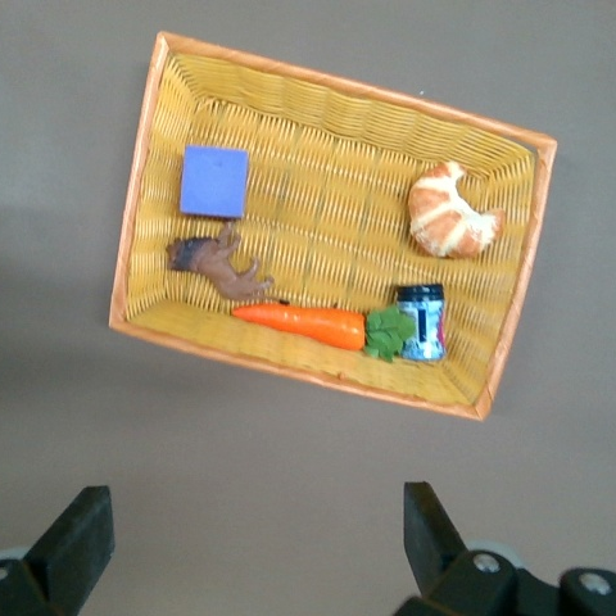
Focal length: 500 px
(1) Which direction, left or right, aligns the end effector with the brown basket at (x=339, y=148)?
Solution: Right.
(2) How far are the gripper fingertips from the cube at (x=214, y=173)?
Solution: 36.4 cm.
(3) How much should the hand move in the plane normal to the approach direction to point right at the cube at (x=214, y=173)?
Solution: 6.0 cm left / 15.2 cm up.
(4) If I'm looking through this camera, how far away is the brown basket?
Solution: 52.9 cm.
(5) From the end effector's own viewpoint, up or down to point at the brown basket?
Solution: Up.
